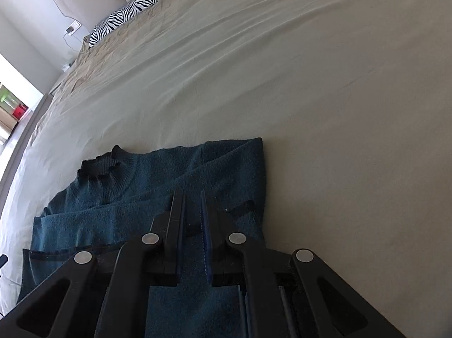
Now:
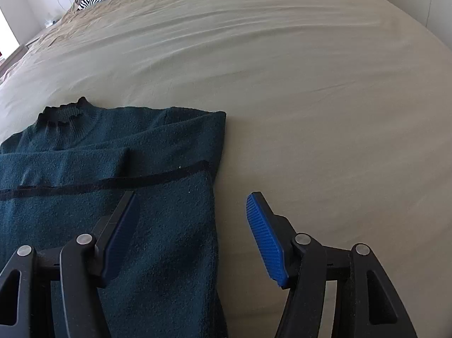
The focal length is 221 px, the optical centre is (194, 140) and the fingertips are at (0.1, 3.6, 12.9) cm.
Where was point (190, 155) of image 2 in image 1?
[234, 193]
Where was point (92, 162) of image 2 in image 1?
[140, 215]
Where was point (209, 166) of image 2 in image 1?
[254, 205]
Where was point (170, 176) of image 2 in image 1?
[219, 220]
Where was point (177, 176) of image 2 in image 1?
[225, 220]
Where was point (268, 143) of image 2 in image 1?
[312, 163]
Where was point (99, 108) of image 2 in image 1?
[135, 154]
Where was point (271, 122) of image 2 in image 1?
[310, 136]
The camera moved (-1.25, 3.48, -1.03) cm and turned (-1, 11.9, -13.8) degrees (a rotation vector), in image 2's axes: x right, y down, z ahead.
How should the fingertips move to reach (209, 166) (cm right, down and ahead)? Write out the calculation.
In image 1: (254, 205)
Lens distortion: too large to triangulate
Estimated depth ≈ 20.2 cm
Right of the camera = (x - centre x) * depth / focal length = (209 - 194) * 20.2 / 221 = 1.4 cm
Down from the camera = (y - centre y) * depth / focal length = (166 - 140) * 20.2 / 221 = 2.4 cm
Offset = (right, down, depth) - fingertips = (1.4, 2.4, 20.2) - (0.1, 3.6, 12.9) = (1.3, -1.2, 7.3) cm
Between the fingers? no
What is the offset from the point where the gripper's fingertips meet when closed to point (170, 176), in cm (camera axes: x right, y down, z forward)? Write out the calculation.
In image 1: (219, 220)
Lens distortion: too large to triangulate
Estimated depth ≈ 20.3 cm
Right of the camera = (x - centre x) * depth / focal length = (170 - 194) * 20.3 / 221 = -2.2 cm
Down from the camera = (y - centre y) * depth / focal length = (176 - 140) * 20.3 / 221 = 3.3 cm
Offset = (right, down, depth) - fingertips = (-2.2, 3.3, 20.3) - (0.1, 3.6, 12.9) = (-2.3, -0.3, 7.4) cm
Between the fingers? no
